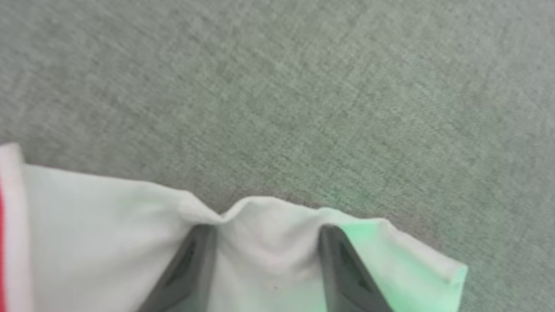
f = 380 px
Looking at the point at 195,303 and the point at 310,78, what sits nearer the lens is the point at 195,303.
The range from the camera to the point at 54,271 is 8.5 cm.
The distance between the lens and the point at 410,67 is 11.6 cm.
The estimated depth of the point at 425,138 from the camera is 11.9 cm.
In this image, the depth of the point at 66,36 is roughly 8.2 cm.
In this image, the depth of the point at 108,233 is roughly 8.9 cm.
